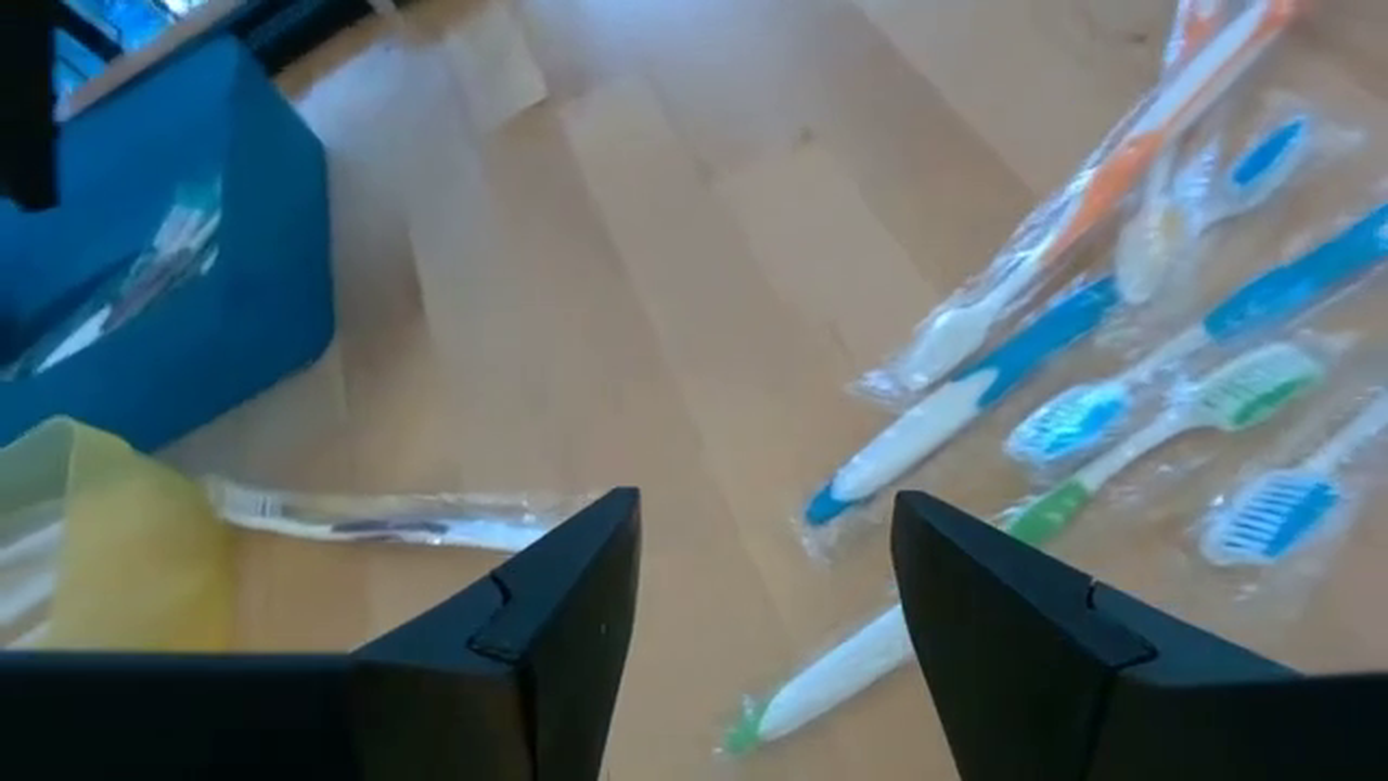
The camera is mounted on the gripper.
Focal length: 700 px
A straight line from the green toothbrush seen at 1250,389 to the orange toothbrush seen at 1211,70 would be 117 mm long.
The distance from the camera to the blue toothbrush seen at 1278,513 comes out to 175 mm.
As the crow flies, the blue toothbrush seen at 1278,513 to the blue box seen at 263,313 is 365 mm.
